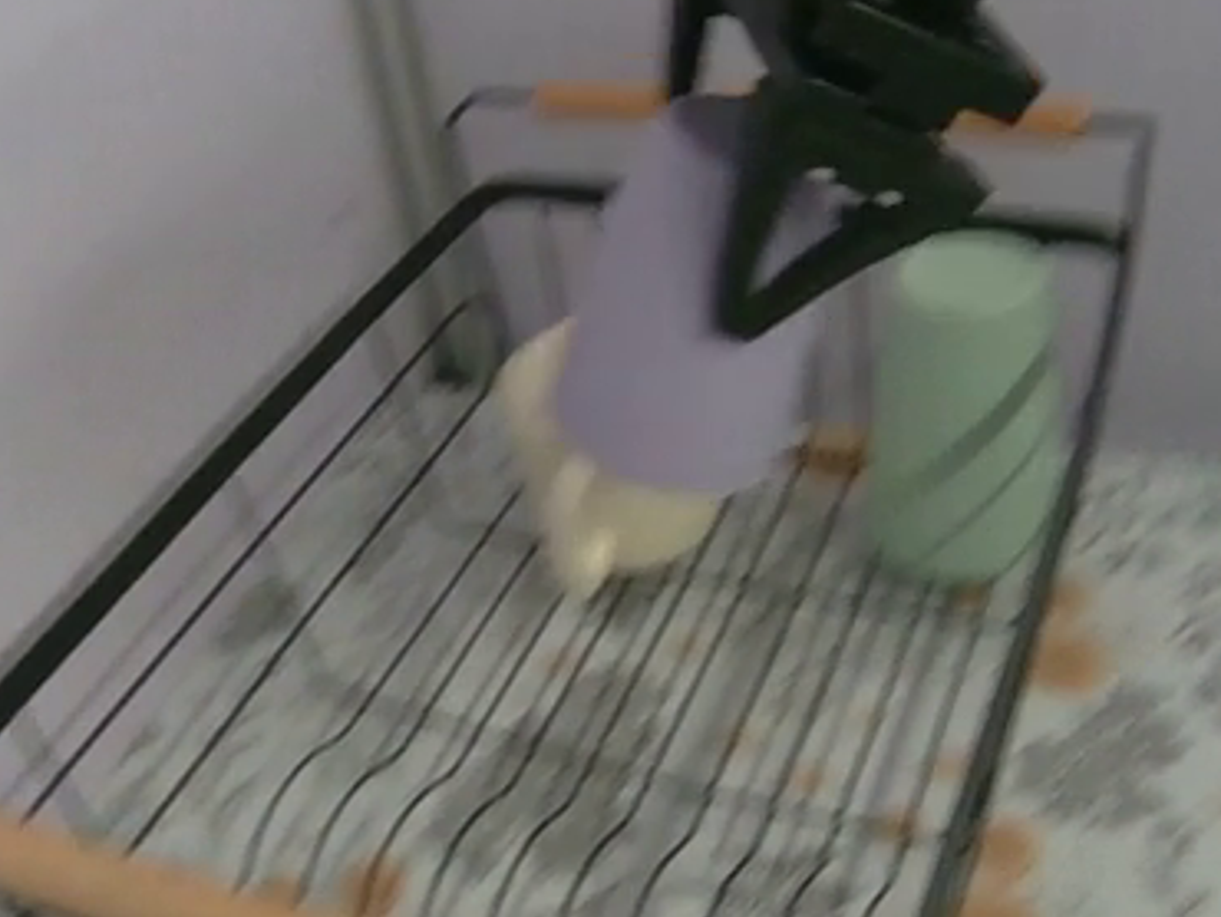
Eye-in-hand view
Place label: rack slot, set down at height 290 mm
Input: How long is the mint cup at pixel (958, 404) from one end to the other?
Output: 154 mm
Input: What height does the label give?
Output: The label gives a height of 290 mm.
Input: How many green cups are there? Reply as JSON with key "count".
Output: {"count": 1}
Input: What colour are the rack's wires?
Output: Black
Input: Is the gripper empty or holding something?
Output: Holding something
